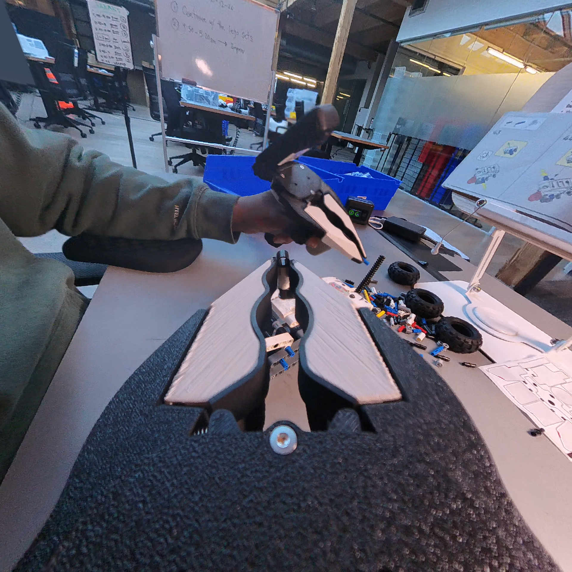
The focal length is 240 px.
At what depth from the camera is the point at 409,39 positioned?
4.476 meters

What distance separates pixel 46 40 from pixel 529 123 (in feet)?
17.830

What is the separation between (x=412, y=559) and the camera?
38 millimetres

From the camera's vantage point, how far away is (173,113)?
2626 millimetres

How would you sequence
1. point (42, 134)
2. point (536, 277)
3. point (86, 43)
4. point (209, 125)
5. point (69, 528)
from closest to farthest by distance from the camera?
point (69, 528) → point (42, 134) → point (536, 277) → point (209, 125) → point (86, 43)

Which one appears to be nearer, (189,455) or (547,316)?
(189,455)

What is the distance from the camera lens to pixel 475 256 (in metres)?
2.626

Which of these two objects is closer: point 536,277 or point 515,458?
point 515,458

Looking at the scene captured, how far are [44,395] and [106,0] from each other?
23.421ft

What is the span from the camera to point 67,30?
4169 mm

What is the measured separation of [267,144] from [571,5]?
3.745m

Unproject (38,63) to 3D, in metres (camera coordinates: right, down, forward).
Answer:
(-3.008, -2.708, 2.914)

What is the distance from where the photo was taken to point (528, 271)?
2.038 metres

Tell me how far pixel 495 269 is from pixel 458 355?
2.843m

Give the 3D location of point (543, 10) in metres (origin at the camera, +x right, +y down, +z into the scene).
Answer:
(3.046, -3.257, 2.838)

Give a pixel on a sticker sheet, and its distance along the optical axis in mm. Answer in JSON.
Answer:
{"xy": [538, 396], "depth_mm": 283}

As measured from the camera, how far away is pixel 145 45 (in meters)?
4.030

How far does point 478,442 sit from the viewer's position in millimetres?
56

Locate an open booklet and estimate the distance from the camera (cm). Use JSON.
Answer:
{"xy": [520, 164], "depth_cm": 32.8}

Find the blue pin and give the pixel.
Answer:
(366, 262)
